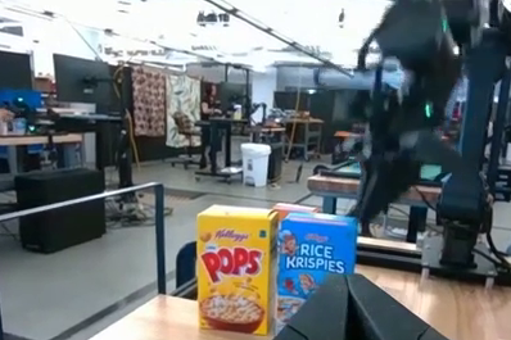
| the yellow cereal box at (235,229) ↔ the blue cereal box at (317,235) distance | 7.8 cm. |
| estimated width of the yellow cereal box at (235,229) | 7.7 cm. |
| longest side of the yellow cereal box at (235,229) | 12.3 cm. |
